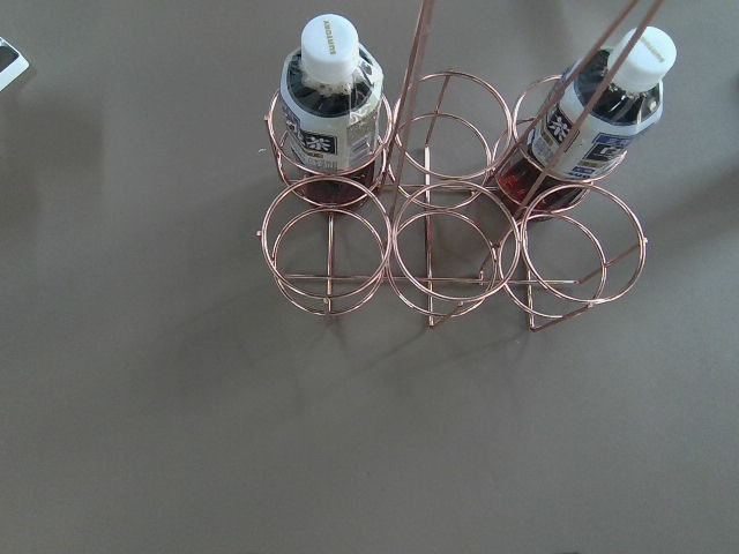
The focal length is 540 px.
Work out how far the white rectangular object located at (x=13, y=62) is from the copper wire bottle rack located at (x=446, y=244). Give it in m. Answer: 0.435 m
